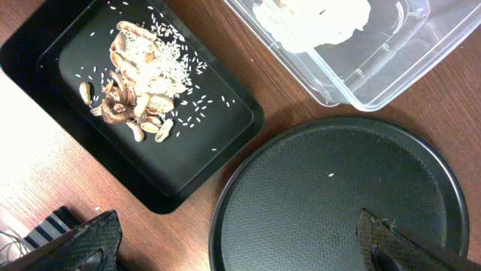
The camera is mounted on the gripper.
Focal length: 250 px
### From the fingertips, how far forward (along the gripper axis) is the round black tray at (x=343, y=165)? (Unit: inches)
8.6 inches.

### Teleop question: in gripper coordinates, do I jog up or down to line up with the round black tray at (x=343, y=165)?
Down.

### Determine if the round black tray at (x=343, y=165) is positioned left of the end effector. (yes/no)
No.

